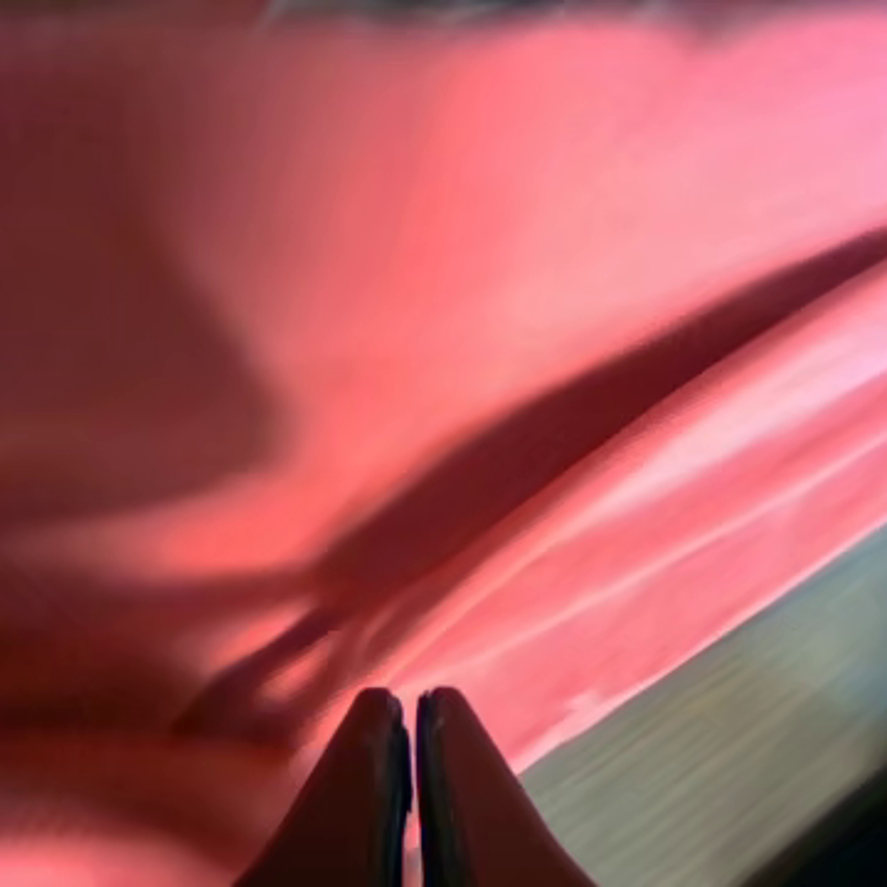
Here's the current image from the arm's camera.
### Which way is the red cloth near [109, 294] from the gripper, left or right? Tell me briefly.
Left, that's it.

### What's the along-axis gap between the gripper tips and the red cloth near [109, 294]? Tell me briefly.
33 mm from the fingertips.

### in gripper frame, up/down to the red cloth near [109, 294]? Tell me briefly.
Jog 44 mm up.

